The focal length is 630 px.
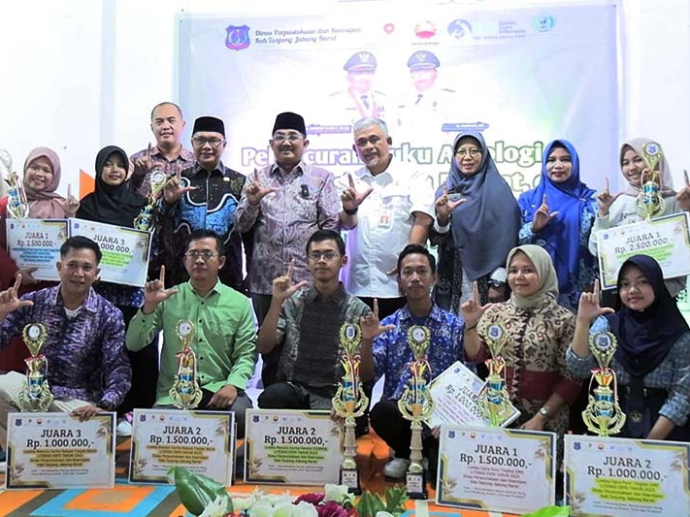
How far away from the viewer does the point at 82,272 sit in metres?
2.85

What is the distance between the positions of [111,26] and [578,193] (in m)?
4.09

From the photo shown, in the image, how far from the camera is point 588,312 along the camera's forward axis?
248cm

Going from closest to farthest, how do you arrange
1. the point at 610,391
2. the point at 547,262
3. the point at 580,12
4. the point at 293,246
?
1. the point at 610,391
2. the point at 547,262
3. the point at 293,246
4. the point at 580,12

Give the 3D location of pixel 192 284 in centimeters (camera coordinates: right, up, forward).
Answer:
(-75, -13, 311)

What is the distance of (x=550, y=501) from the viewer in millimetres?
2277

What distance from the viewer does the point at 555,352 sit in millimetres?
2695

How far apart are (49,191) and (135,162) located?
19.8 inches

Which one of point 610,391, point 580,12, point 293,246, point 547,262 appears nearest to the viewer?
point 610,391

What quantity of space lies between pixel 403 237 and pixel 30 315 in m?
1.93

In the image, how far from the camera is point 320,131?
16.5 feet

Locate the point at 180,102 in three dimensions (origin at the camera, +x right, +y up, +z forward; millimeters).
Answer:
(-1346, 1275, 5145)

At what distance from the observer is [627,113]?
4.79 metres

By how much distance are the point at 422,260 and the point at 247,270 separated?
1.15m

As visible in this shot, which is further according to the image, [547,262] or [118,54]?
[118,54]

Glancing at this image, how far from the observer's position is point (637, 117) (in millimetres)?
4781

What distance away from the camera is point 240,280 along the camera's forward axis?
11.9 ft

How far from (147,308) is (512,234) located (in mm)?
1917

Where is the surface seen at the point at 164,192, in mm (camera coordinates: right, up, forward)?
(-964, 352, 3363)

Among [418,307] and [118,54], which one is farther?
[118,54]

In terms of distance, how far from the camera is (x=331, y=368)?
3015 mm

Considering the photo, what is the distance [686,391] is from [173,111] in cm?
300

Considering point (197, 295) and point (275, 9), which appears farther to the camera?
point (275, 9)
